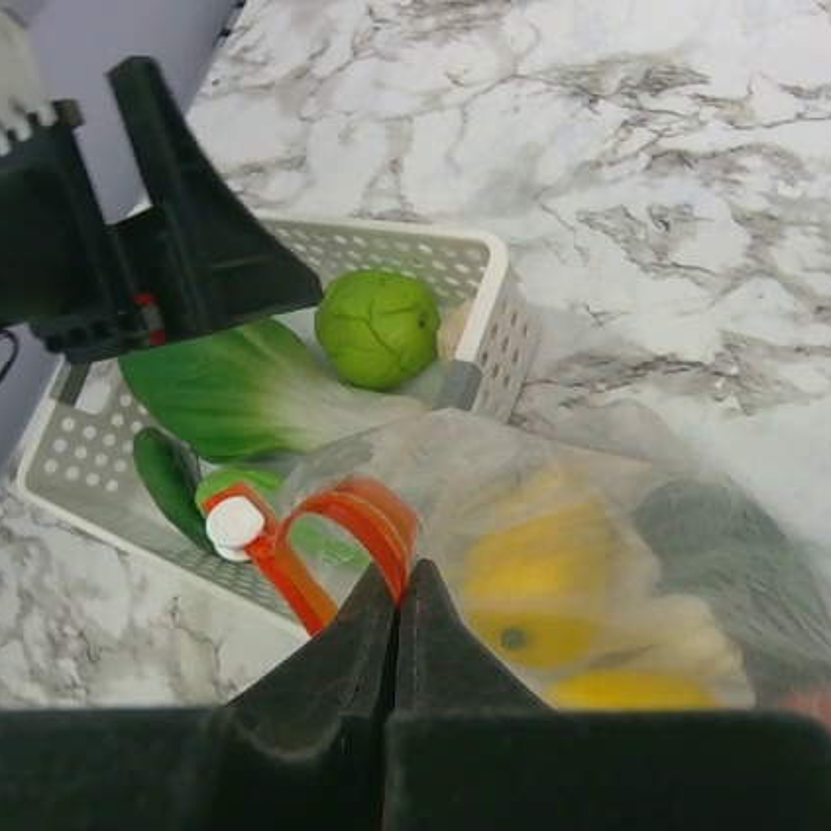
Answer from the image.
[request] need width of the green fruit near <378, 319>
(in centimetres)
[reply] Probably around 6.8 centimetres.
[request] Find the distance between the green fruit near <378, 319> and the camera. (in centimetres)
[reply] 41.3 centimetres, roughly.
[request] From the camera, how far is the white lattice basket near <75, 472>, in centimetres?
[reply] It's 50.9 centimetres away.
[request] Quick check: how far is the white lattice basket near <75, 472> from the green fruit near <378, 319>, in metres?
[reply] About 0.243 metres, straight-line.
